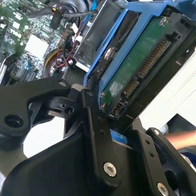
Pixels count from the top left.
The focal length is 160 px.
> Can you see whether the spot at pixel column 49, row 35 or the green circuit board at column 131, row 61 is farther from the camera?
spot at pixel column 49, row 35
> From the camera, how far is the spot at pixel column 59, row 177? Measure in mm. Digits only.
62
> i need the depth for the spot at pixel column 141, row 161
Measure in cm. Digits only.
8
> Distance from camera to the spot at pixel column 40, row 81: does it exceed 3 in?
Yes.
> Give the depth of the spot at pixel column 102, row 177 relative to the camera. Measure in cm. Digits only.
6
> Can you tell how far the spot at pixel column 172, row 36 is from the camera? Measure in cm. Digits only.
9
